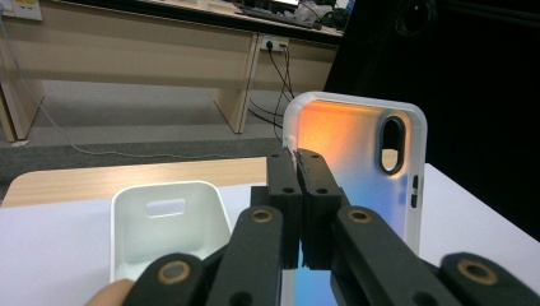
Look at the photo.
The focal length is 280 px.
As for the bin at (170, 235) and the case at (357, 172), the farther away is the bin.
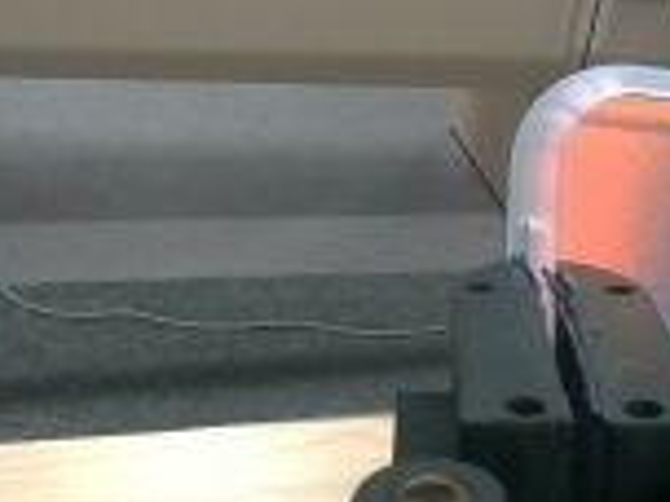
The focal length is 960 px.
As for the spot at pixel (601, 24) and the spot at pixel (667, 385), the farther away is the spot at pixel (601, 24).
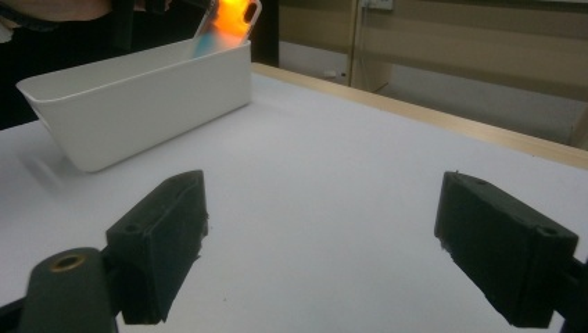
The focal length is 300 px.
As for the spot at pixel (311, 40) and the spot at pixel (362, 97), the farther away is the spot at pixel (311, 40).
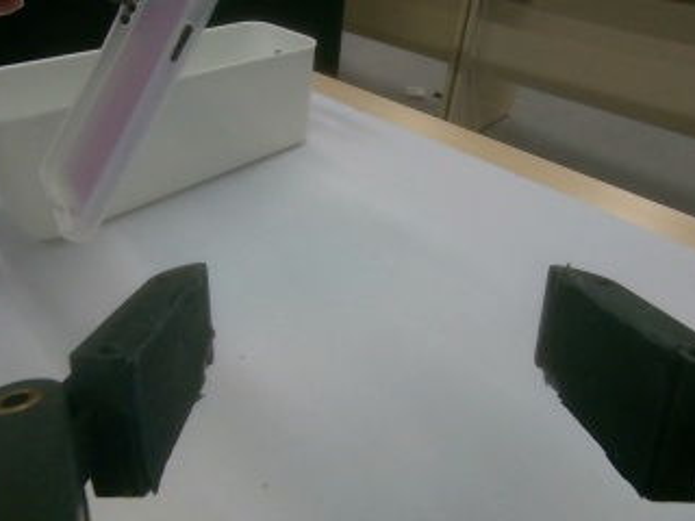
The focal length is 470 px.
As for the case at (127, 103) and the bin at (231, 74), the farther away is the bin.
